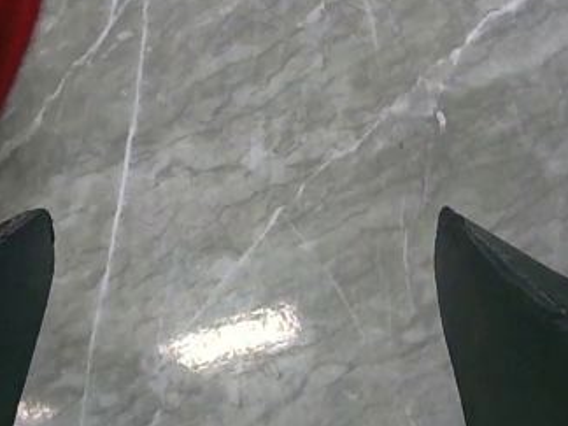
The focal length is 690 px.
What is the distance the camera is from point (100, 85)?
0.362 metres

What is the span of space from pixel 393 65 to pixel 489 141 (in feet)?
0.187

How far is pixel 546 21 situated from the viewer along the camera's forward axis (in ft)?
1.007

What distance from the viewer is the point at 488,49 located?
1.021 ft

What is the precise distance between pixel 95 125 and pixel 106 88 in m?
0.021

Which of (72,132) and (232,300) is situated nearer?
(232,300)

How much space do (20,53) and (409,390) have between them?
0.273 meters

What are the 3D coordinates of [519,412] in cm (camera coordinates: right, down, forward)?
(3.4, 2.9, 10.4)

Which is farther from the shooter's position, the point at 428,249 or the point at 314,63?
the point at 314,63

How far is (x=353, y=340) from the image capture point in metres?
0.300

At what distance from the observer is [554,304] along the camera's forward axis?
0.097 meters

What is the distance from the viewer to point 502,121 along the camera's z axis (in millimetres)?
303

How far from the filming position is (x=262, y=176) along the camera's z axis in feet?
1.072

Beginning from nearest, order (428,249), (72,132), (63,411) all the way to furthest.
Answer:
(428,249) < (63,411) < (72,132)

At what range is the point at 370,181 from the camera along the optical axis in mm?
312

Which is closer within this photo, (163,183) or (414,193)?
(414,193)

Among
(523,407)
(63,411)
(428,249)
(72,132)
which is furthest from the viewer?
(72,132)

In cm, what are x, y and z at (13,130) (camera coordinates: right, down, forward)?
(-14.9, -4.5, 37.1)

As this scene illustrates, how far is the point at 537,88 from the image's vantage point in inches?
11.88

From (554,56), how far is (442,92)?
0.051 m

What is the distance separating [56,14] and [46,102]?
5.4 cm

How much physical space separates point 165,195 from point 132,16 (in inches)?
4.14

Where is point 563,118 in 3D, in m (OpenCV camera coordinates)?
(0.120, -0.041, 0.296)
